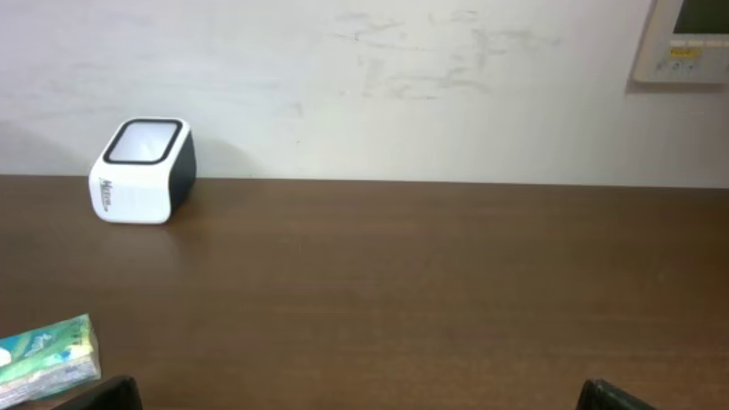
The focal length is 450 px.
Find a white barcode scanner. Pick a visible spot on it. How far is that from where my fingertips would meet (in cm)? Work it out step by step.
Where the fingertips would meet: at (355, 401), depth ~ 9.5 cm
White barcode scanner: at (143, 173), depth ~ 48.7 cm
Forward = object depth - fingertip depth = 48.7 - 9.5 = 39.2 cm
Right of the fingertips ~ -23.1 cm
Down from the fingertips ~ -10.3 cm
Total distance = sqrt(forward**2 + right**2 + down**2) = sqrt(39.2**2 + (-23.1)**2 + (-10.3)**2) = 46.7 cm
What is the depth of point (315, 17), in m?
0.531
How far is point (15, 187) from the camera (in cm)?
59.6
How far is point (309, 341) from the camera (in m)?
0.350
